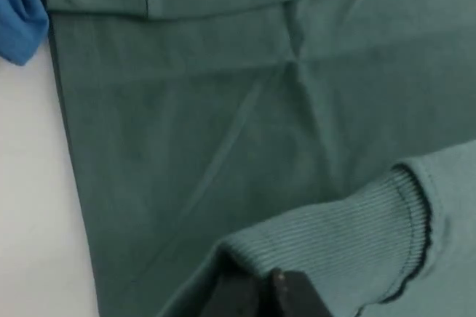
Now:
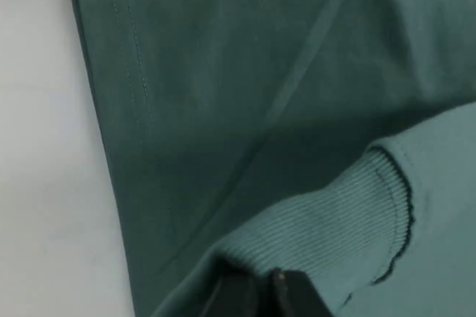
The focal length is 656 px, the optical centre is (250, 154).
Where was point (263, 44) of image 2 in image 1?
[203, 119]
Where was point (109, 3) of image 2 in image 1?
[85, 90]
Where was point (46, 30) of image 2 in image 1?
[36, 110]
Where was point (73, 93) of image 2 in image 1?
[55, 157]
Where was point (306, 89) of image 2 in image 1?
[237, 151]
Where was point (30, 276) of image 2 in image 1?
[16, 301]
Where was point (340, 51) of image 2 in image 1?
[262, 123]
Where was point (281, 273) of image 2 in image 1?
on the gripper
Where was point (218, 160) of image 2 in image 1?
[168, 206]
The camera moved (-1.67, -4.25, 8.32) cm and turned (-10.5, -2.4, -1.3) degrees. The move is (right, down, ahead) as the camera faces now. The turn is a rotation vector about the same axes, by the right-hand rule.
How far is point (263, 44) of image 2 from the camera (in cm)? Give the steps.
Match in image 1: (203, 119)
Lens distortion: small
Without the rotation = (203, 119) rotated by (10.5, 2.4, 1.3) degrees = (232, -5)
Disparity in y = -5 - 44 = -49 px
Pixels from centre = -5 - 154 = -159 px
Depth = (focal length * move down - pixels from centre * move ahead) / disparity = (656 * (-4.25) - (-159) * 8.32) / (-49) = (-2788 - (-1322.88)) / (-49) = -1465.12 / (-49) = 29.9 cm
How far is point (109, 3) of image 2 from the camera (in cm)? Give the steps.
Match in image 1: (85, 90)
Lens distortion: small
Without the rotation = (85, 90) rotated by (10.5, 2.4, 1.3) degrees = (112, -37)
Disparity in y = -37 - 3 = -40 px
Pixels from centre = -37 - 154 = -191 px
Depth = (focal length * move down - pixels from centre * move ahead) / disparity = (656 * (-4.25) - (-191) * 8.32) / (-40) = (-2788 - (-1589.12)) / (-40) = -1198.88 / (-40) = 30.0 cm
